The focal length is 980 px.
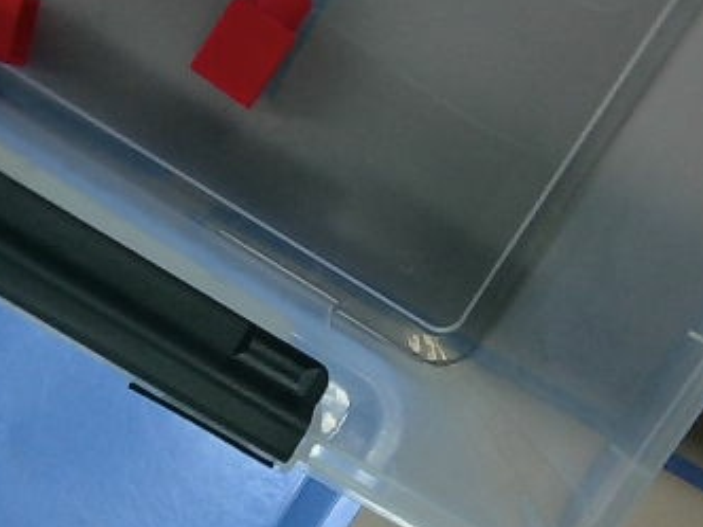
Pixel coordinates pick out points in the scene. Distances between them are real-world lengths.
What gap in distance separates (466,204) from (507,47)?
74 mm

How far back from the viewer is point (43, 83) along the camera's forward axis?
446mm

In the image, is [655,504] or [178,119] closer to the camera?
[178,119]

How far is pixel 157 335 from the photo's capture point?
298mm

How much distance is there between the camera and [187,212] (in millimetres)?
457

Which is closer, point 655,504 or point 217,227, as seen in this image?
point 217,227

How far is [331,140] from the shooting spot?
1.506 ft

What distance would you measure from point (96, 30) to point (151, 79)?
33 mm

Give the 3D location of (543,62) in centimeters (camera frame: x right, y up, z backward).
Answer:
(8.8, 9.2, -45.9)

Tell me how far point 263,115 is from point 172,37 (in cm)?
5.4

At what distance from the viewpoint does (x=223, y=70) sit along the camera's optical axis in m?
0.418

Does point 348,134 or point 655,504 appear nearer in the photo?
point 348,134

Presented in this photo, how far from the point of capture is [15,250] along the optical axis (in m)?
0.292

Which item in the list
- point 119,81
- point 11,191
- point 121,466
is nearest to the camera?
point 11,191

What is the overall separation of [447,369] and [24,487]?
218 millimetres

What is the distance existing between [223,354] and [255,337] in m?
0.012

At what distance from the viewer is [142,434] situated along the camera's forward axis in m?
0.477

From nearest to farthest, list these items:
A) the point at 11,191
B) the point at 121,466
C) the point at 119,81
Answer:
1. the point at 11,191
2. the point at 119,81
3. the point at 121,466

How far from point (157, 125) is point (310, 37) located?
0.081m

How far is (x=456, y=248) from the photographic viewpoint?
46.9cm

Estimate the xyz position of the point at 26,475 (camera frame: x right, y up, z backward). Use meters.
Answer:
(-0.161, -0.105, -0.476)

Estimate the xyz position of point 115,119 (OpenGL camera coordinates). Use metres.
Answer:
(-0.109, 0.067, -0.451)

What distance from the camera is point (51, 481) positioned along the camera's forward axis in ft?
1.566
